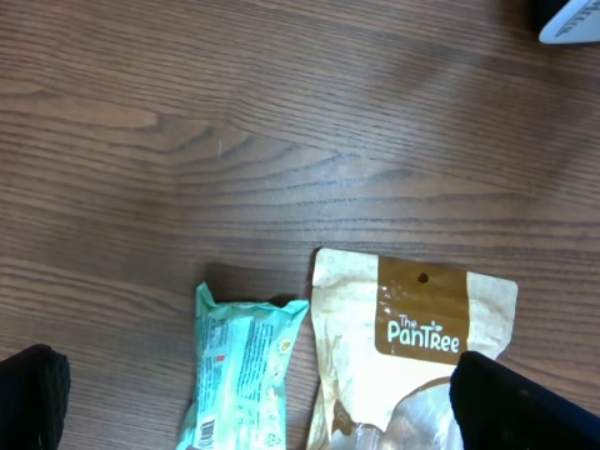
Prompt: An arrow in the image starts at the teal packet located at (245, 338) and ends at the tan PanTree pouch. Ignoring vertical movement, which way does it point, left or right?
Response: right

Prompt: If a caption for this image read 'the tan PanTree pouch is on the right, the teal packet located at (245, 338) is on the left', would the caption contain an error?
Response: no

